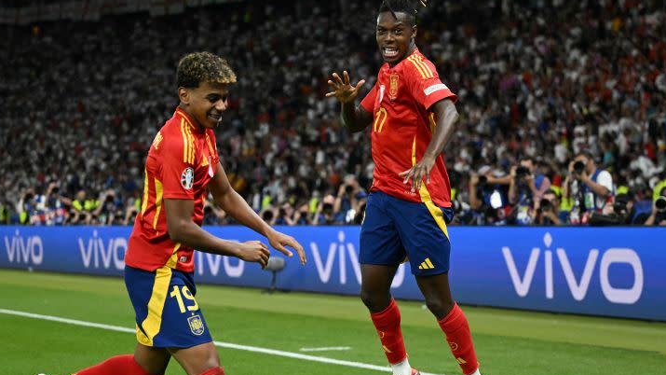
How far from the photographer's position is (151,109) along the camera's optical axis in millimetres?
37222

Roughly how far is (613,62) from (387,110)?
671 inches

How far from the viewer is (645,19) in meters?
22.8

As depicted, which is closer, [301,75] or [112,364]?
[112,364]

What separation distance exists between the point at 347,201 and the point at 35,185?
71.8ft

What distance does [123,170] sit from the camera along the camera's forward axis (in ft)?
112

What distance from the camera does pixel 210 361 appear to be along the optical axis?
4832 mm

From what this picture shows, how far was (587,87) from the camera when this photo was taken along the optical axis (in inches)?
874

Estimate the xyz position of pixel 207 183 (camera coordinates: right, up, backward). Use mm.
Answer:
(-617, 21, -5087)

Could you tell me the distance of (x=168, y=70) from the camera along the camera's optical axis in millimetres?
39337

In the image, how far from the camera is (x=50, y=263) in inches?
982

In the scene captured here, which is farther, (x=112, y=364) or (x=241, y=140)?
(x=241, y=140)

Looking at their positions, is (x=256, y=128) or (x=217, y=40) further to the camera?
(x=217, y=40)

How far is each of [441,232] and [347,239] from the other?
10.1m

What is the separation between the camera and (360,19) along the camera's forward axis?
33.7 m

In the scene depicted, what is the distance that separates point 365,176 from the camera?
2331cm

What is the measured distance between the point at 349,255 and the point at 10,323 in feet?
18.2

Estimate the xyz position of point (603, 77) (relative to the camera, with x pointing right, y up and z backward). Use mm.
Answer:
(5746, 2328, -22135)

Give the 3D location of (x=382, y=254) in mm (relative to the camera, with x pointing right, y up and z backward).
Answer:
(307, -415, -6458)

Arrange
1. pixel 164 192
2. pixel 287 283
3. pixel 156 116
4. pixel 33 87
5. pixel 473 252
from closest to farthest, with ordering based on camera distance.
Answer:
pixel 164 192 < pixel 473 252 < pixel 287 283 < pixel 156 116 < pixel 33 87

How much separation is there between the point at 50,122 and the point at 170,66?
581 cm

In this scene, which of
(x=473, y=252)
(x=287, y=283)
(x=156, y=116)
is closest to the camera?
(x=473, y=252)

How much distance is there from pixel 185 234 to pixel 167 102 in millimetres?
32749
